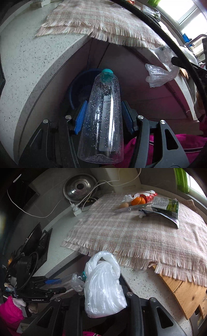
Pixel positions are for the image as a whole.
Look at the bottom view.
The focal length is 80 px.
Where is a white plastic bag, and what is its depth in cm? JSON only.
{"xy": [104, 288], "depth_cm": 7.7}
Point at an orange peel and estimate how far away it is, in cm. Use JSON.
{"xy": [138, 201], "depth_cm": 24.6}
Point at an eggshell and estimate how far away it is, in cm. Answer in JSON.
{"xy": [124, 205], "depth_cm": 27.2}
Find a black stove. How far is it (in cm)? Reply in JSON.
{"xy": [47, 242], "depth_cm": 43.1}
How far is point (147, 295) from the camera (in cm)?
13.7
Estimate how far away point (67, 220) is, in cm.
49.0
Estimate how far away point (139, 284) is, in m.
0.16
